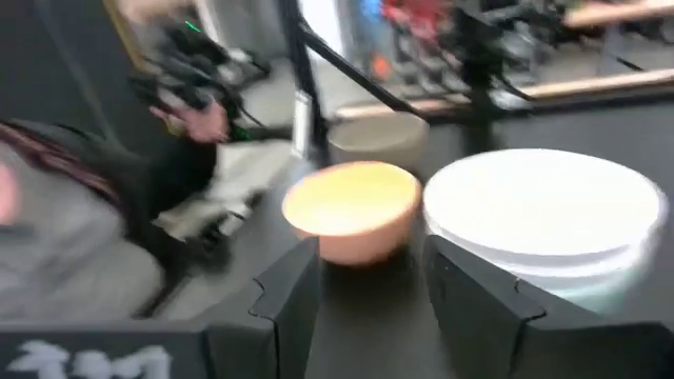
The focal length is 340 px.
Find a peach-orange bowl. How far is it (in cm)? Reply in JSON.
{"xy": [350, 205], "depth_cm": 43.9}
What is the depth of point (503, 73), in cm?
63.3
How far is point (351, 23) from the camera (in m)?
3.406
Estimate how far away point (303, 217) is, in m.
0.401
